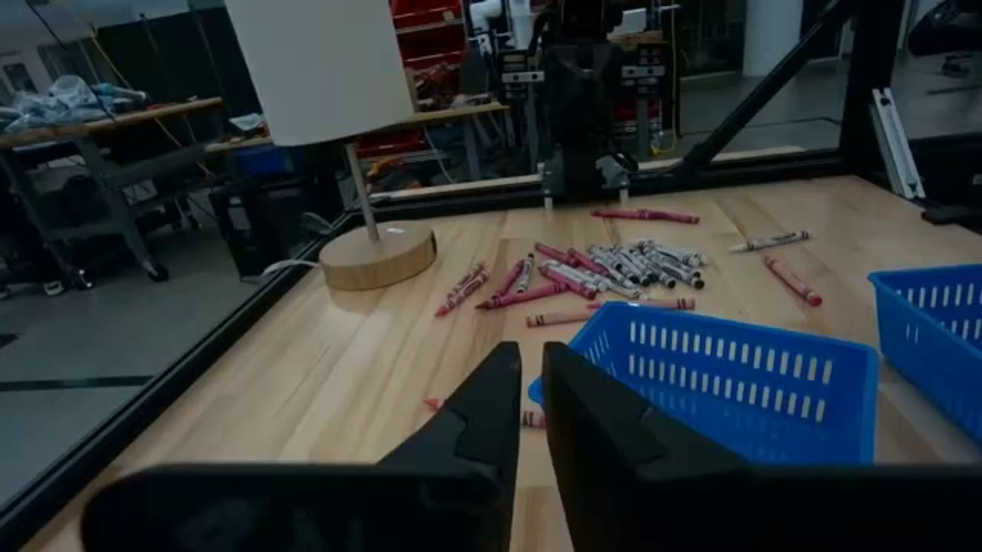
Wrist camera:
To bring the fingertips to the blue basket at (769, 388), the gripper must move 15.6cm right, 10.9cm down and 16.3cm forward.
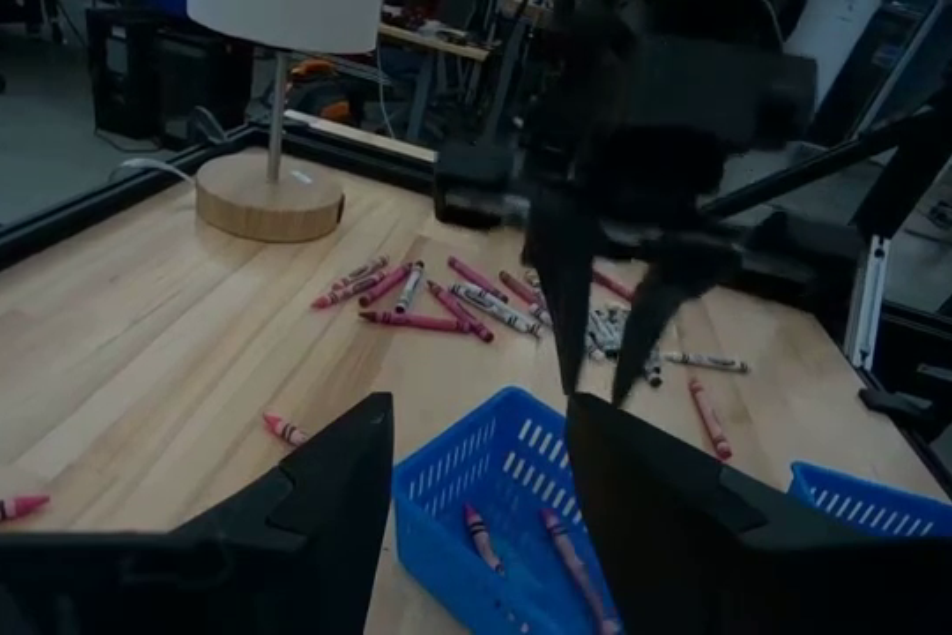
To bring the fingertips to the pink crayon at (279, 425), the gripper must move 10.4cm left, 11.7cm down and 20.0cm forward.
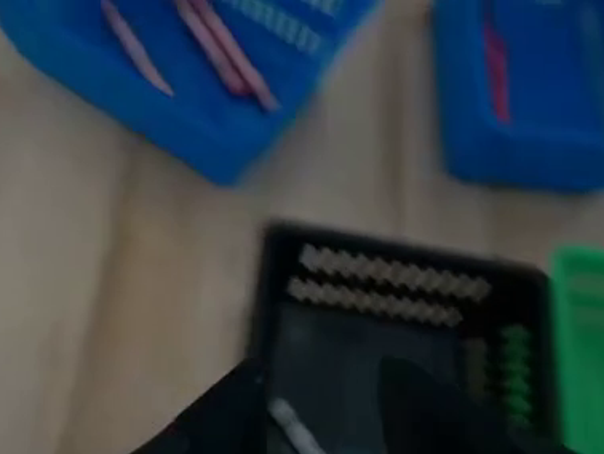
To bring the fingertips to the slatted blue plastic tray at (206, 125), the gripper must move 3.9cm left, 4.8cm up and 10.6cm forward.
